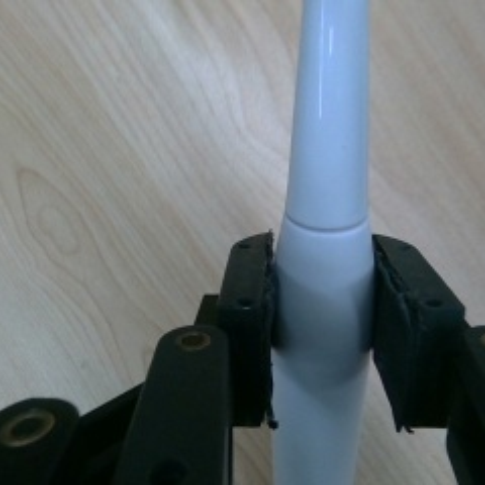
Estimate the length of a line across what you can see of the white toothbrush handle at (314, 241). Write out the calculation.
Real size ≈ 1.8 cm
Edges: (278, 241), (370, 243)
Size in the image = √((370 - 278)² + (243 - 241)²) = 92 px
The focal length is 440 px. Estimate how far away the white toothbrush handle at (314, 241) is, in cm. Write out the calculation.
Distance = focal length · real size / size in the image = 440 · 1.8 / 92 = 8.6 cm
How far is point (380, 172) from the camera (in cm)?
19.6
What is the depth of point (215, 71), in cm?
19.8
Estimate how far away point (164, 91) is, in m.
0.20
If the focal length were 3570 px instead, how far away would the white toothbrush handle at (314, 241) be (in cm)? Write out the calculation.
Distance = focal length · real size / size in the image = 3570 · 1.8 / 92 = 69.8 cm
